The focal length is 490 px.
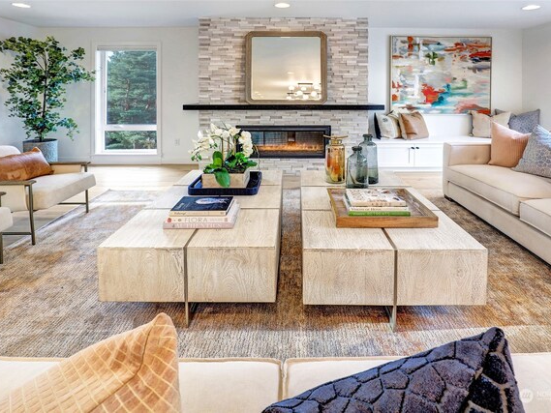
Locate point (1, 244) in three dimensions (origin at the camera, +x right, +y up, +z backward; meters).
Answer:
(-1.75, -0.24, -3.19)

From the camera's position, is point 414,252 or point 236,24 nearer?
point 414,252

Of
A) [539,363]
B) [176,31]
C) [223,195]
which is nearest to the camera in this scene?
[539,363]

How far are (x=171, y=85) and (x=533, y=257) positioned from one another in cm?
623

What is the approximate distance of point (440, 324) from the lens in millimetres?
2339

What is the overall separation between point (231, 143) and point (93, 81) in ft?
17.9

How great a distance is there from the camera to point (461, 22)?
711cm

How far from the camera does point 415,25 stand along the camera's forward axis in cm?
742

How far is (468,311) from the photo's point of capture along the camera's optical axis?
2.47m

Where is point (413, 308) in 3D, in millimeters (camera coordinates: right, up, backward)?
(703, -520, -2522)

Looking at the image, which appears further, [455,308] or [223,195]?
[223,195]

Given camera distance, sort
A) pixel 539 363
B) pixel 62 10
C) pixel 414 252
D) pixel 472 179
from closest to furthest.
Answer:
1. pixel 539 363
2. pixel 414 252
3. pixel 472 179
4. pixel 62 10

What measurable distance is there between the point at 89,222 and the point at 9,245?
2.50ft

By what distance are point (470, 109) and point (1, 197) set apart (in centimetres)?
682

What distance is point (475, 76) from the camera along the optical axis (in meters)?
7.83

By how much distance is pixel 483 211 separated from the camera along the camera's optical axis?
13.4 ft

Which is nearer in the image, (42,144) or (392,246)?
(392,246)

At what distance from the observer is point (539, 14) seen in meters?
6.37

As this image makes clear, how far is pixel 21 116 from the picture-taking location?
22.1ft

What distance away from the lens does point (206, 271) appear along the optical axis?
225 cm

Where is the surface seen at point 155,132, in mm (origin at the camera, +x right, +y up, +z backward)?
(-2015, 1251, -8327)

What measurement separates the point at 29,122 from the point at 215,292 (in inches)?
221

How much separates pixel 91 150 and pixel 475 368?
8.27 m
